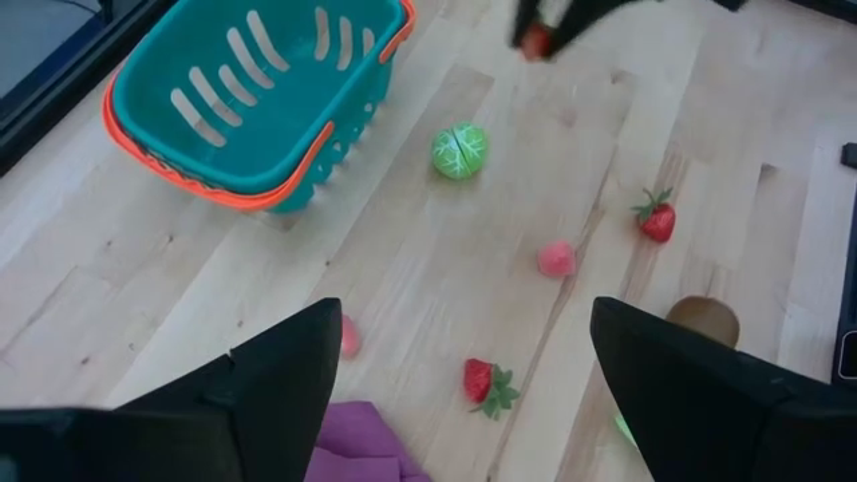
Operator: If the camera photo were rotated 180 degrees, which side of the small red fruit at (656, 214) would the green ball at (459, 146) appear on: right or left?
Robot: Right.
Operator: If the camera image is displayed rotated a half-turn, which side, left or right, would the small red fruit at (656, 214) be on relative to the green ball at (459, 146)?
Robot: Left.
